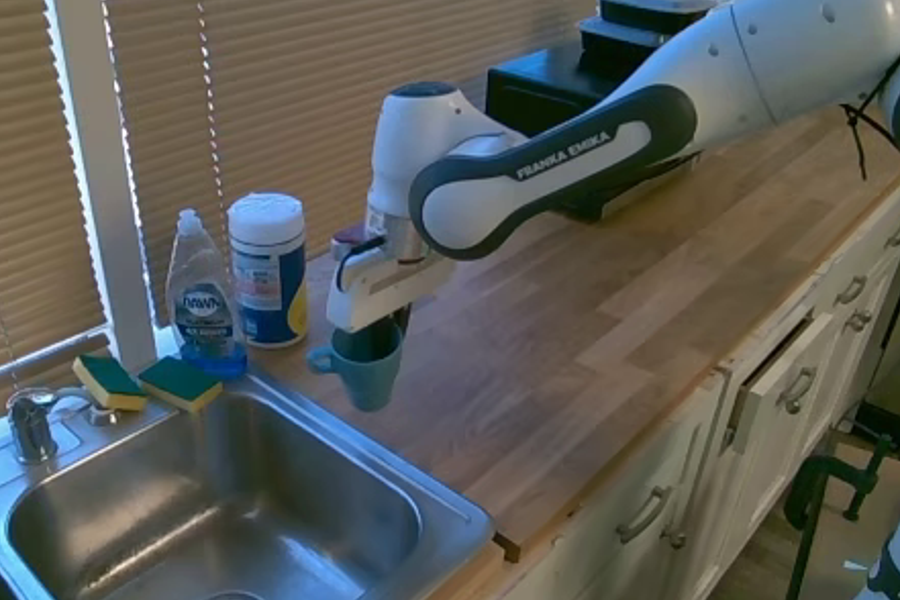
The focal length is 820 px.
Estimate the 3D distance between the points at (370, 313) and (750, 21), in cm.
44.5
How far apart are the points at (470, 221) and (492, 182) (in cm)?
3.9
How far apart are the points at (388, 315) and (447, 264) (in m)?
0.103
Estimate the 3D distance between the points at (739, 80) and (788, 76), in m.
0.034
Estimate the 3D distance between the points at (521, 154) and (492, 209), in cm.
5.3
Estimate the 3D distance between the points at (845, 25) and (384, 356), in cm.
55.2
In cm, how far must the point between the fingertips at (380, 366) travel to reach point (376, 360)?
1.6
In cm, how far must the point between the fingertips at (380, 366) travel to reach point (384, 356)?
3.1
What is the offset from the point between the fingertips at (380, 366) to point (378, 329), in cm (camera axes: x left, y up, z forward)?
0.5, 4.6, -4.5
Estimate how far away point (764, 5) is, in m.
0.646
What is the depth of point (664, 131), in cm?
66.1
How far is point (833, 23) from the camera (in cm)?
61.6
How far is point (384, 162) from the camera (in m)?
0.832
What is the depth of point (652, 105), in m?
0.658
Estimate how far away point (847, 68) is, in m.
0.627
